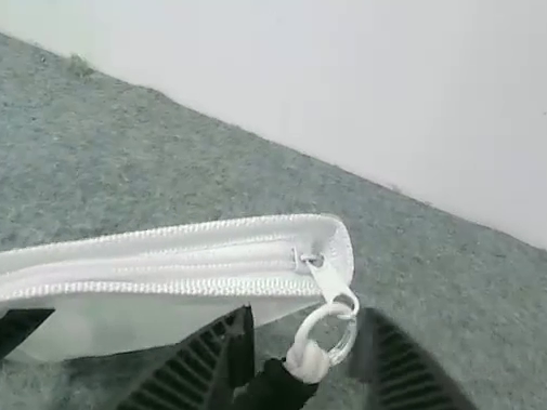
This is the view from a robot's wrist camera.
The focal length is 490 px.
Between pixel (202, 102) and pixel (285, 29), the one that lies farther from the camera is pixel (202, 102).
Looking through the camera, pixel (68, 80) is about 58.5 centimetres away.
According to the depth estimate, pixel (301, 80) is 51.5 centimetres from the camera.
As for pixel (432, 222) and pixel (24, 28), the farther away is pixel (24, 28).
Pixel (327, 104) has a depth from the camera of 51.6 centimetres.
